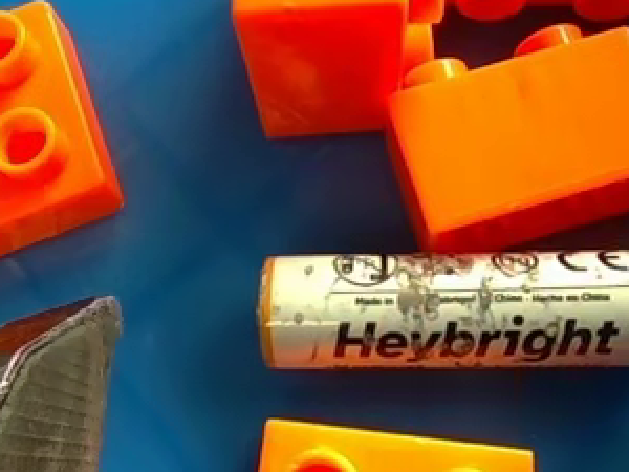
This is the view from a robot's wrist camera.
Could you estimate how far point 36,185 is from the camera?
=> approximately 111 mm
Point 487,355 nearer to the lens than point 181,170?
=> yes
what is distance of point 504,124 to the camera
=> approximately 104 mm
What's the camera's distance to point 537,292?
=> approximately 99 mm
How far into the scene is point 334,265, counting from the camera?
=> approximately 103 mm
